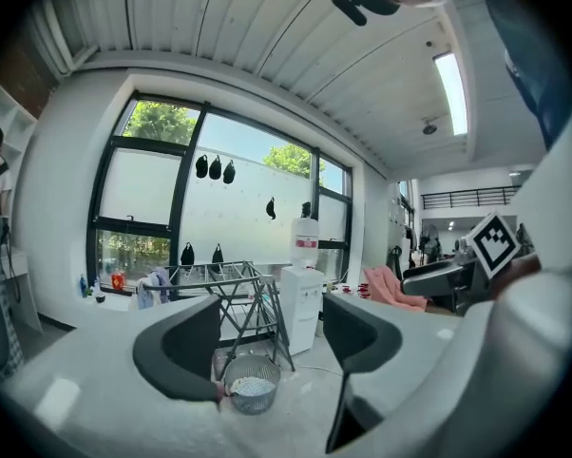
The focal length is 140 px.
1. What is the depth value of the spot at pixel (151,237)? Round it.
104 cm
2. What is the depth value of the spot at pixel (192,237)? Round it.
128 cm
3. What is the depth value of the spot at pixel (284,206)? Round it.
187 cm
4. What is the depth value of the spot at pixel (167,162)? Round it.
109 cm
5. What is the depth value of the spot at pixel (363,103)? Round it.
139 cm
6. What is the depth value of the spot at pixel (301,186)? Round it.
203 cm
